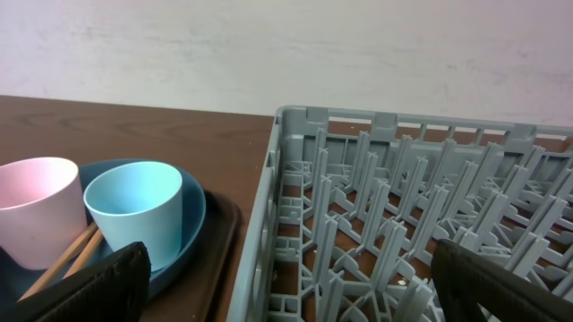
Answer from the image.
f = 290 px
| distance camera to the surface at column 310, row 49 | 55 cm |
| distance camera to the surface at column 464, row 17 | 50 cm |
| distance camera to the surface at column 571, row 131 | 39 cm |
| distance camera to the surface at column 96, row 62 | 59 cm |
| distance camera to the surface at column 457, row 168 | 42 cm |
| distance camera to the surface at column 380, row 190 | 28 cm |
